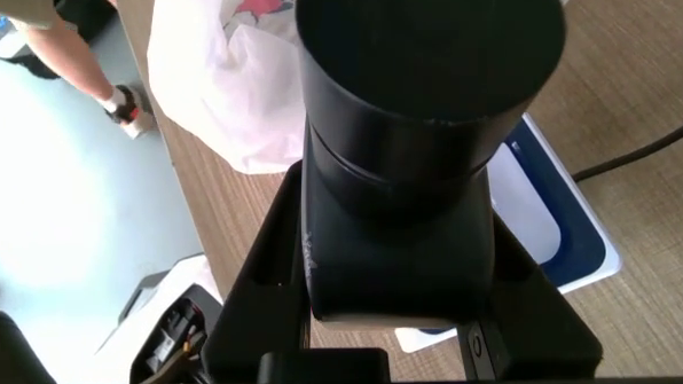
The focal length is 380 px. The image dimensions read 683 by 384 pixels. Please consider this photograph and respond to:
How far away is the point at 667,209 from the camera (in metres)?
0.209

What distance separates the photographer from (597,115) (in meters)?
0.229

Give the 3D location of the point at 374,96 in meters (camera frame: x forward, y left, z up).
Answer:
(0.045, -0.004, 0.011)

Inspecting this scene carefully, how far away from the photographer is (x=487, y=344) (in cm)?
7.9

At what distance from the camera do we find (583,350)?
0.231ft

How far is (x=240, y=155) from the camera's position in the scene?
23.6 cm

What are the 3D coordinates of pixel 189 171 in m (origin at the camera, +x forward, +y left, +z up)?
(0.338, 0.138, 0.019)

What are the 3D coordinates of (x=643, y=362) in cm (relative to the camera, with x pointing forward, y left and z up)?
(20.4, -16.4, -9.3)

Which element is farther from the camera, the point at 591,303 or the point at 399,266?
the point at 591,303

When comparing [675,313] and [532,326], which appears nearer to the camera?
[532,326]

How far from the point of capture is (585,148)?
0.229 metres

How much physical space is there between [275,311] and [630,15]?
27.8cm

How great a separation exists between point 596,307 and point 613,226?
48 millimetres

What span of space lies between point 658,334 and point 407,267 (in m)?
0.217

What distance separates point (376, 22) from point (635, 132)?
0.242 metres

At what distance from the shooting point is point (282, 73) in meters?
0.288

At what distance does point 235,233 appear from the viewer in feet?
1.018

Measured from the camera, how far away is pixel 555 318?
7.6cm

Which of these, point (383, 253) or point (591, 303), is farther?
point (591, 303)

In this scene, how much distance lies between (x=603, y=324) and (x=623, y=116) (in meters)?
0.124

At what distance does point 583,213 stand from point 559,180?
18 millimetres
